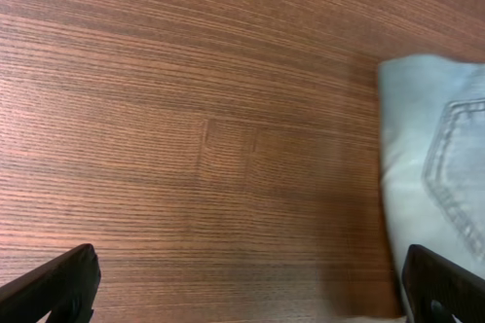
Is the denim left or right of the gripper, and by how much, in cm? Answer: right by 20.6
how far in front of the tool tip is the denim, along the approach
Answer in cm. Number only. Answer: 20.8
